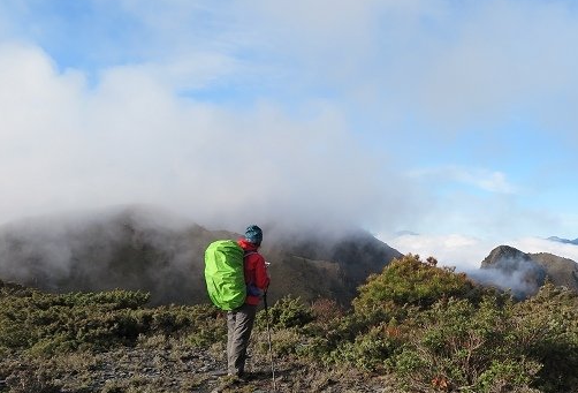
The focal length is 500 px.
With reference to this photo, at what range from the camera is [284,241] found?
43.0 metres

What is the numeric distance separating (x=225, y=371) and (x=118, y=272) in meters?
37.4

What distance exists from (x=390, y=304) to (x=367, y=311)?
10.9 feet

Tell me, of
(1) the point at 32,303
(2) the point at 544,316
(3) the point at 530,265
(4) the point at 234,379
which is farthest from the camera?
(3) the point at 530,265

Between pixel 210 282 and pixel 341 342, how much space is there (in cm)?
345

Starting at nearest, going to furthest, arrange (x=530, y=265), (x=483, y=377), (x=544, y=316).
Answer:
(x=483, y=377) → (x=544, y=316) → (x=530, y=265)

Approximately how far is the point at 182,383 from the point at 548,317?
822 cm

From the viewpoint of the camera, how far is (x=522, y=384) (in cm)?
682

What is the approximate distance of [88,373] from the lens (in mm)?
10117

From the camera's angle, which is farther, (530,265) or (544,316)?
(530,265)

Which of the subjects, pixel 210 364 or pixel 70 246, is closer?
pixel 210 364

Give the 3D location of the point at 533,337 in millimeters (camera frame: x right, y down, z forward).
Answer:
(4462, 2558, 8380)

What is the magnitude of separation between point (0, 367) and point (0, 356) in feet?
2.36

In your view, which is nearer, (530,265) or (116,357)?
(116,357)

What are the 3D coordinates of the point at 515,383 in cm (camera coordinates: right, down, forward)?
(337, 279, 684)

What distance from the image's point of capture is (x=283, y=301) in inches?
572

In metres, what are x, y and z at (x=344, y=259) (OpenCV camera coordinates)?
(7.05, 7.93, 61.07)

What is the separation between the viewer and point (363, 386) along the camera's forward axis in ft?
27.6

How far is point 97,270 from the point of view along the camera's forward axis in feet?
144

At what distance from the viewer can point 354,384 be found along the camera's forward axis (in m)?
8.58

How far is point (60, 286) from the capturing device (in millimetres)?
38735

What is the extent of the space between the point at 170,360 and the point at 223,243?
3546 millimetres

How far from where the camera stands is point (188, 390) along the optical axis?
883cm
